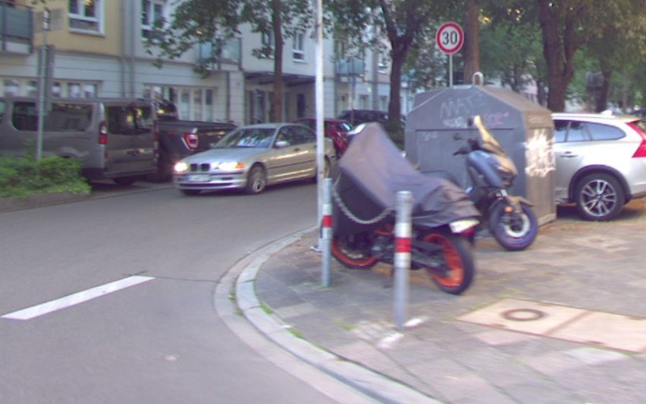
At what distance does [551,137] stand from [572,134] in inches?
59.5

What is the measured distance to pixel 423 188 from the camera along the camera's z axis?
5.49m

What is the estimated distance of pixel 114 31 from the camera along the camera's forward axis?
86.5 ft

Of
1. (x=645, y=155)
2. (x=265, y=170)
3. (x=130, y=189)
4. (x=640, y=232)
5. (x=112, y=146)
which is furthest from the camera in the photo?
(x=130, y=189)

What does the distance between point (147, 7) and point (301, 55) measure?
11500mm

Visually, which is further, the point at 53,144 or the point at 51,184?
the point at 53,144

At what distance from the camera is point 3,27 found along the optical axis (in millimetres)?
21897

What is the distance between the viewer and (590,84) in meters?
36.5

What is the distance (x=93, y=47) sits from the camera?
2559cm

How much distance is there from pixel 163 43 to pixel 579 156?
71.1ft

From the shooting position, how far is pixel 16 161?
1570 cm

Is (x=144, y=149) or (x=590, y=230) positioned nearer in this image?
(x=590, y=230)

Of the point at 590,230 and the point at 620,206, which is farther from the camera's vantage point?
the point at 620,206

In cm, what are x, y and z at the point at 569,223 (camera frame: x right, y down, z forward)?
(327, 30, 973)

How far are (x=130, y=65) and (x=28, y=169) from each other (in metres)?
12.2

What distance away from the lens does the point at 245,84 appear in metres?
33.4

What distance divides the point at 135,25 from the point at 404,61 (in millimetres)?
11406

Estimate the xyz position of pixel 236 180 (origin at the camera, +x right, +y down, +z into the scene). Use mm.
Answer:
(-1651, -462, 15762)

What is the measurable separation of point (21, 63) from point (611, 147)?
18498 millimetres

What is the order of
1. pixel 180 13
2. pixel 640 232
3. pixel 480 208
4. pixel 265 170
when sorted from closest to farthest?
pixel 480 208
pixel 640 232
pixel 265 170
pixel 180 13

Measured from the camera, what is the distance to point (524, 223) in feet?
25.6

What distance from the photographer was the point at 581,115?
10.5 metres

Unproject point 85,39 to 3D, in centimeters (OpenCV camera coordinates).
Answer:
(-738, -508, 2532)
